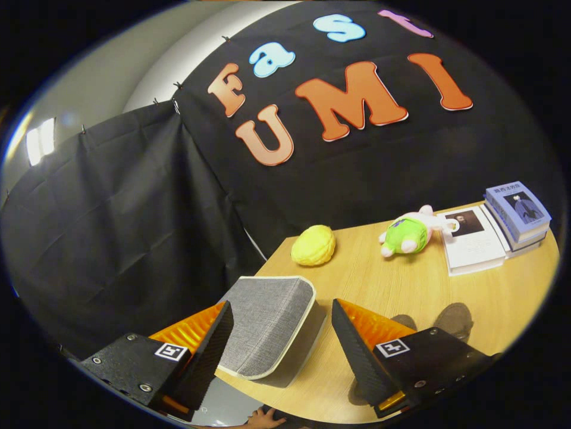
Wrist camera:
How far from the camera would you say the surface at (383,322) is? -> Roughly 9.3cm from the viewpoint.
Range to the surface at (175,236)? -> 87.7cm, roughly.
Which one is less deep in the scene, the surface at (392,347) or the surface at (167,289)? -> That's the surface at (392,347).
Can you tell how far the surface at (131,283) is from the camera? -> I'd say 66.9cm.
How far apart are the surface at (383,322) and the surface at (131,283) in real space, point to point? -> The distance is about 104.4cm.
